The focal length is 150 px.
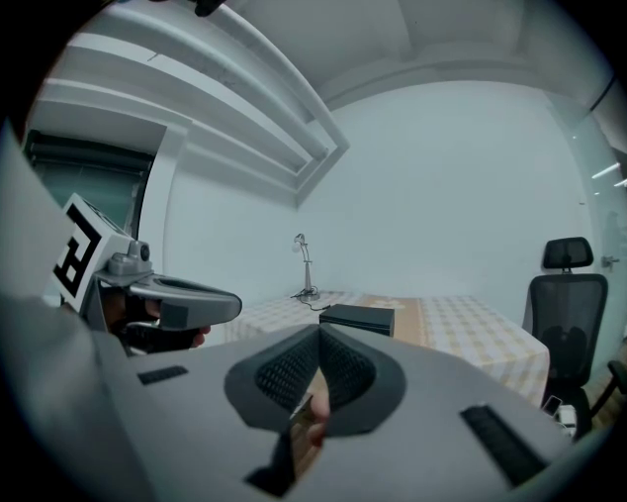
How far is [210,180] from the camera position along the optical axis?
0.700 meters

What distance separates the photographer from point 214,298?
12.4cm

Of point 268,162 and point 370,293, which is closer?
point 370,293

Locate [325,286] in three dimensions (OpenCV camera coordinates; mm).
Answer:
(92, 266, 1089)

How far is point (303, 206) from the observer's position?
4.038ft

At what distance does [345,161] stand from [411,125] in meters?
0.566

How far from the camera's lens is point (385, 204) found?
2.846 ft

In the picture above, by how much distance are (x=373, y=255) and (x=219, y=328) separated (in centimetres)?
97.2

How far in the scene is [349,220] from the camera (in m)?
1.000

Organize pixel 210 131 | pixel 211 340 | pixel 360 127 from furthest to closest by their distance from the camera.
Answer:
pixel 360 127, pixel 210 131, pixel 211 340

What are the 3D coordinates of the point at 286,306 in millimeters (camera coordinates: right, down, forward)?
(-153, 310, 800)

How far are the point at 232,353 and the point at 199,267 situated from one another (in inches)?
31.14

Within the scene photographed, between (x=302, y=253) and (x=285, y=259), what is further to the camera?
(x=302, y=253)

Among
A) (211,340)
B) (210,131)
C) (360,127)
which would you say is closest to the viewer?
(211,340)

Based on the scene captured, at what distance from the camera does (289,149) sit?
1.056m

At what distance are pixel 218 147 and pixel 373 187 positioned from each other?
3.369 feet

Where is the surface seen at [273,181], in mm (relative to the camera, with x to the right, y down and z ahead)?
(-312, -536, 1078)

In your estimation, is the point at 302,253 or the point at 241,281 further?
the point at 302,253

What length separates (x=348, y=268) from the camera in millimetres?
995

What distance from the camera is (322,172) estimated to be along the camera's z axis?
1132mm

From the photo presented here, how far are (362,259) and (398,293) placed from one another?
0.308 m

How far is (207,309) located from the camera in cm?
11.4

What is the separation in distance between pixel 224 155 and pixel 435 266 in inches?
55.89
